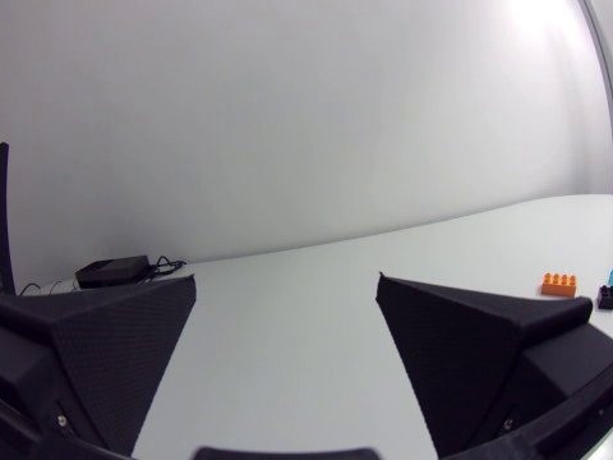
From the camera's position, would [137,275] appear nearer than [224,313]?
No

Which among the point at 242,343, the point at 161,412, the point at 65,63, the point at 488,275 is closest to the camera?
the point at 161,412

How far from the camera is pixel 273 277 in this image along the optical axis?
634 mm

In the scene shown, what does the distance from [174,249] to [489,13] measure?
129.5cm

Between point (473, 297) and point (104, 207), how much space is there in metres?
1.002

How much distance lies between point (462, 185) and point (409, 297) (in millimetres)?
825

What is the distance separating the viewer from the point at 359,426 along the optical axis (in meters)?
0.232

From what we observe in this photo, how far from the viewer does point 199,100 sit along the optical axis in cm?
69.7

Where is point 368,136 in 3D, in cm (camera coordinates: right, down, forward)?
(16.8, -24.7, 73.3)

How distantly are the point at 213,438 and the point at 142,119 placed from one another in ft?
2.667

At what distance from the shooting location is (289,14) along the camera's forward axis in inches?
24.88

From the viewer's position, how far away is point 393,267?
56.9 cm

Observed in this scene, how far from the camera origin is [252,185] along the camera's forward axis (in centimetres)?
76.8

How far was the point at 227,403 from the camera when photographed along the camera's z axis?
0.285 meters

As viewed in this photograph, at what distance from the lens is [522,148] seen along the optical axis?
2.420ft

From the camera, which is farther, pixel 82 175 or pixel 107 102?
pixel 82 175

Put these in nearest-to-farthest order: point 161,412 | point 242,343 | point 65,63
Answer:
point 161,412
point 242,343
point 65,63

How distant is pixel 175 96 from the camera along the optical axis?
2.264 ft

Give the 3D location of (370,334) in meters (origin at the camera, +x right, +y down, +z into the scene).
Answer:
(0.091, 0.145, 0.380)

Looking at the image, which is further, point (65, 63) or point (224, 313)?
point (65, 63)

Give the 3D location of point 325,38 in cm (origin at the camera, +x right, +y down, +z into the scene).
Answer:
(5.9, -50.7, 65.6)

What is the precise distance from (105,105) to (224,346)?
0.804m

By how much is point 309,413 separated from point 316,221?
0.579 metres
